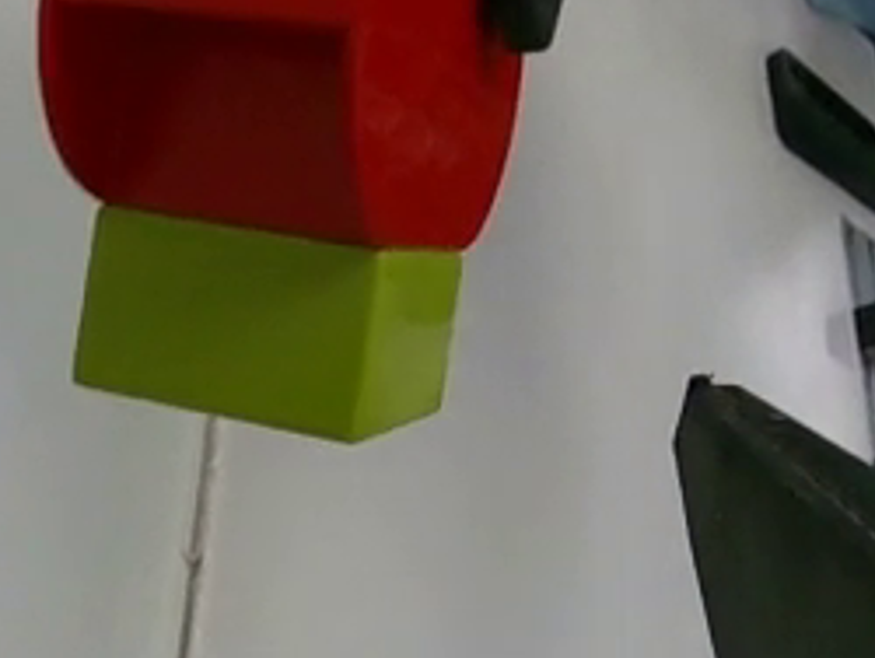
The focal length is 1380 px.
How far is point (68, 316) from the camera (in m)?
0.44
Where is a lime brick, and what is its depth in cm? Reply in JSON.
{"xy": [274, 330], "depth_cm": 13.3}
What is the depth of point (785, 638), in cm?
11.4
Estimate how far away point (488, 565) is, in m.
0.55
